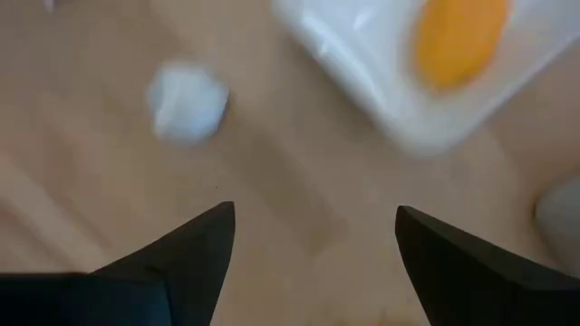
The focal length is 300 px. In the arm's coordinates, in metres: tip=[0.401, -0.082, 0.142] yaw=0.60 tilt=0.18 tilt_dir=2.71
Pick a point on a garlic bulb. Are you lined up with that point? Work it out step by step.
Garlic bulb: pixel (188, 110)
Where the gripper would land: (320, 151)
Error right in the picture ≈ -0.095 m
Error up in the picture ≈ 0.035 m
Picture right, in the arm's axes = (cos(yaw), sin(yaw)) = (cos(0.60), sin(0.60)) = (0.825, 0.565)
Picture up, in the arm's axes = (-sin(yaw), cos(yaw)) = (-0.565, 0.825)
Move = error right · picture right + error up · picture up = -0.095 · (0.825, 0.565) + 0.035 · (-0.565, 0.825) = (-0.098, -0.025) m
New position = tip + move = (0.401, -0.082) + (-0.098, -0.025) = (0.303, -0.107) m
Length of the move = √((-0.098)² + (-0.025)²) = 0.101 m
Lined up (within 0.02 m)? 0.101 ≥ 0.02, so no
